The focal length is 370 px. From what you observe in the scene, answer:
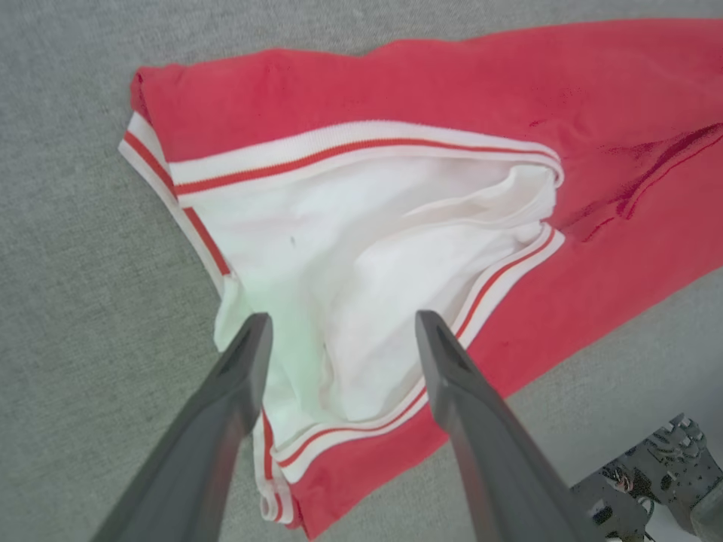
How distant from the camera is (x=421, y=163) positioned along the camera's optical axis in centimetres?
17.0

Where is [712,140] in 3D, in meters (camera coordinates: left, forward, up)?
(-0.222, 0.227, 0.082)

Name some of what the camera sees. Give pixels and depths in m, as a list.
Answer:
- white sleeve (358, 249): 0.162 m

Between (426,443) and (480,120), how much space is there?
16.4 centimetres

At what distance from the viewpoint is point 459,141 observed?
0.172 metres

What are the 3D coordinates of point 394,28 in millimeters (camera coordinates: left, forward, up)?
(-17, 183, 124)

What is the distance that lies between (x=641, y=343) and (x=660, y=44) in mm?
188

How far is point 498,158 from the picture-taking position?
17.8 centimetres

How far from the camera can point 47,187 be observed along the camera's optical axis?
0.141 m

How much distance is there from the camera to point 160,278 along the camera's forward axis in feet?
0.528

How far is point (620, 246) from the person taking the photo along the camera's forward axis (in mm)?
212

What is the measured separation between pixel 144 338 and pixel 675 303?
1.034ft

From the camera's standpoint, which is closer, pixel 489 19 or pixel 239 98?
pixel 239 98

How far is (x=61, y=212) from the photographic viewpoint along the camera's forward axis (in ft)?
0.472

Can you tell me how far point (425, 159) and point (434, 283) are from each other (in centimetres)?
5.8

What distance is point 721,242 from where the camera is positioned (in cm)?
23.8

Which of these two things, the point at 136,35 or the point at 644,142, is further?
the point at 644,142
